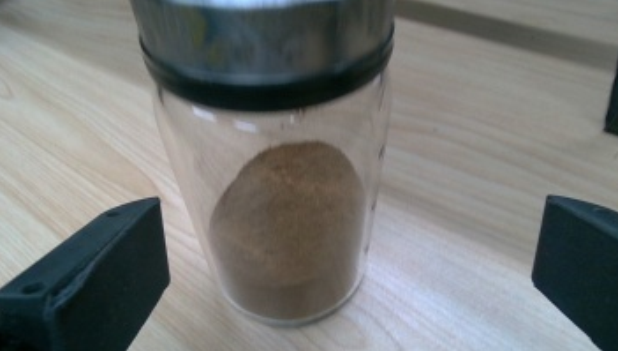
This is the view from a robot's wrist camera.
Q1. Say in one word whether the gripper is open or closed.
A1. Open

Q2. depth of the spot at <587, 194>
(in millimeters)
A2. 164 mm from the camera.

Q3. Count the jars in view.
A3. There is one jar in view.

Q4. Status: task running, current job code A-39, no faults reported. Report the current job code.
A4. The current job code is A-39.

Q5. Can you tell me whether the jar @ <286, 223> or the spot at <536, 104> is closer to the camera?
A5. The jar @ <286, 223> is closest.

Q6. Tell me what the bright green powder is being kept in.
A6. The powder is brown, not bright green, and it is in a clear jar.

